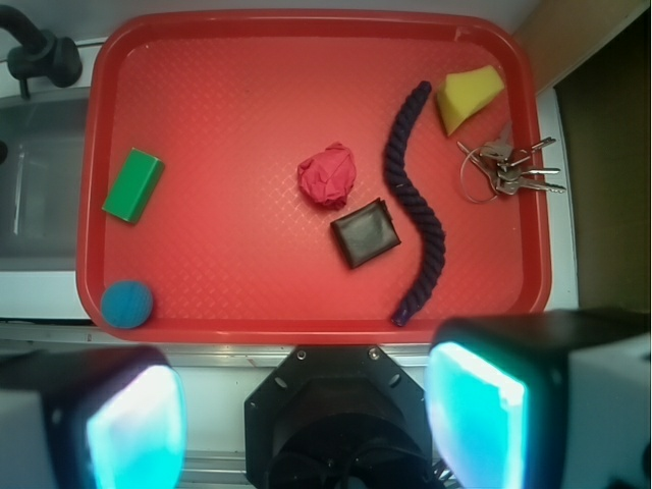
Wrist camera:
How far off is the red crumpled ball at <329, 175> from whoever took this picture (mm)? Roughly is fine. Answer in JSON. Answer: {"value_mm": 275}
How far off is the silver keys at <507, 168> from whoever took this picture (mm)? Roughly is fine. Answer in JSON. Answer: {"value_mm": 294}
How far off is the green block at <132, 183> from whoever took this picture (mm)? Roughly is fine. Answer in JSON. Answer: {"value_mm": 286}
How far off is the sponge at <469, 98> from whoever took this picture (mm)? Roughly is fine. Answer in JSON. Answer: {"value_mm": 282}
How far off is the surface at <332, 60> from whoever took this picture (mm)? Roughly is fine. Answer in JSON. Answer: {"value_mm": 310}
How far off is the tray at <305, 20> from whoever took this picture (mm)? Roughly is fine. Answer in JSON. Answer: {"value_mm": 298}
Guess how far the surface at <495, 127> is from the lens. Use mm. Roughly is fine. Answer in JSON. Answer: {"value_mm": 305}
